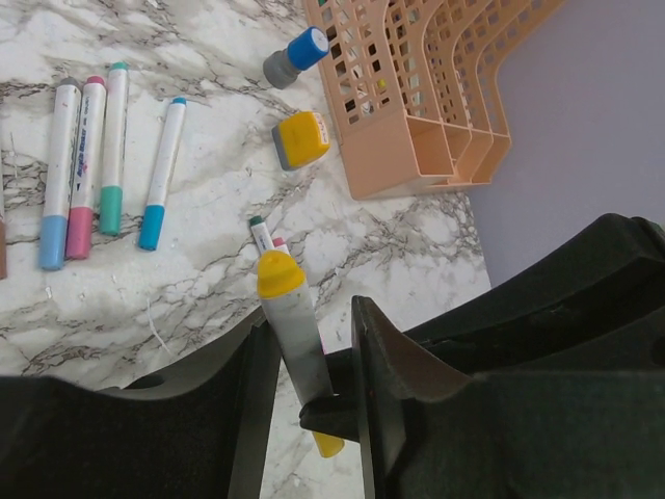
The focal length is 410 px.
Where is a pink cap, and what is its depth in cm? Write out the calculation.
Position in the image: (79, 231)
Endpoints: (77, 257), (81, 207)
Size in pixels = sqrt((81 - 77)**2 + (257 - 207)**2) = 50 px
Physical size ~ 3.1 cm
Depth = focal length * physical size / size in pixels = 410 * 3.1 / 50 = 25.4 cm
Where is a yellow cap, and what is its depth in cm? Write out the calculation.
Position in the image: (281, 274)
Endpoints: (258, 274), (304, 274)
Size in pixels = 304 - 258 = 46 px
Physical size ~ 1.2 cm
Depth = focal length * physical size / size in pixels = 410 * 1.2 / 46 = 10.7 cm
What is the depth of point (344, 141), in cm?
45.6
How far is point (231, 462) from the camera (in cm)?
8.3
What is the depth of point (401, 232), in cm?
52.3
